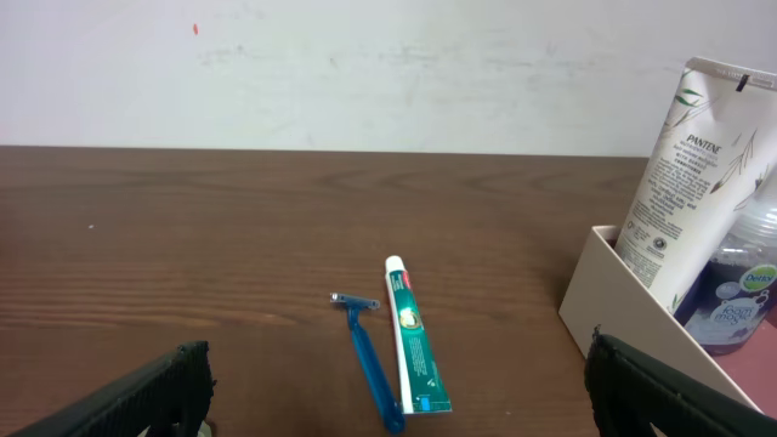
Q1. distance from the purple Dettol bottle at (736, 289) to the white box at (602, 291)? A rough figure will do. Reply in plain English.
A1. The Euclidean distance from the purple Dettol bottle at (736, 289) to the white box at (602, 291) measures 9 centimeters.

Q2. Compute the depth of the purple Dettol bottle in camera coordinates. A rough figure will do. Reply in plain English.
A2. The purple Dettol bottle appears at a camera distance of 27 centimeters.

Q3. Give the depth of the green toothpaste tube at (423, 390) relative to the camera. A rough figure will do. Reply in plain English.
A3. As far as I can tell, the green toothpaste tube at (423, 390) is 26 centimeters from the camera.

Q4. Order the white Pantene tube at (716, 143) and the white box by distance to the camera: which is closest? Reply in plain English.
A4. The nearer to the camera, of the white Pantene tube at (716, 143) and the white box, is the white Pantene tube.

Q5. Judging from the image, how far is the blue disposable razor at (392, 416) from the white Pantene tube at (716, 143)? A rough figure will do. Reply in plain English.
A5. The vector from the blue disposable razor at (392, 416) to the white Pantene tube at (716, 143) has a length of 25 centimeters.

